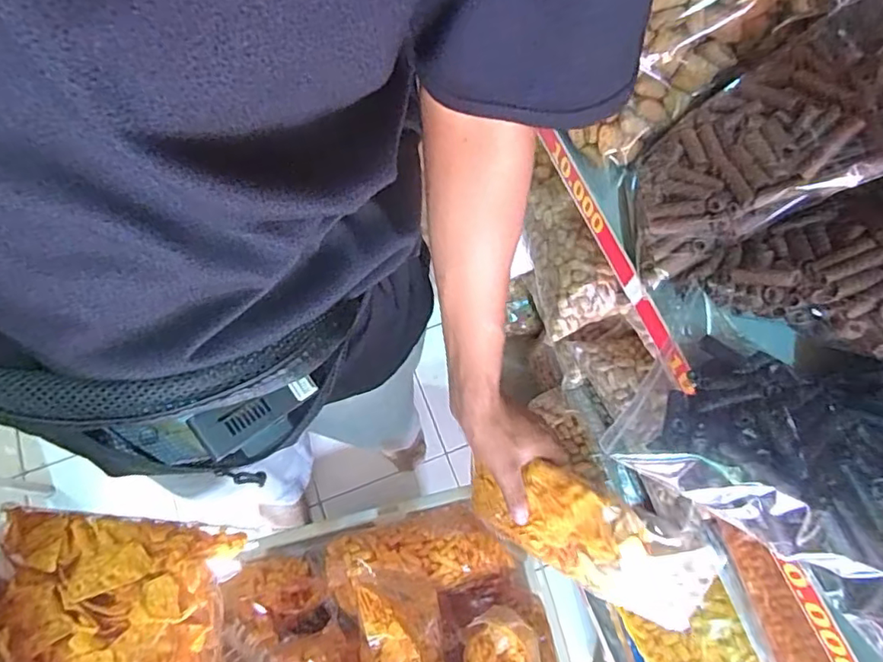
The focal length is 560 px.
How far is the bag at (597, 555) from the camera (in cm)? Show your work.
Edge pixels: (472, 470), (703, 599)
True size ≈ 24.7 cm
Size in pixels = √((703 - 472)² + (599 - 470)²) = 265 px
Depth = focal length · true size / size in pixels = 560 · 24.7 / 265 = 52.2 cm
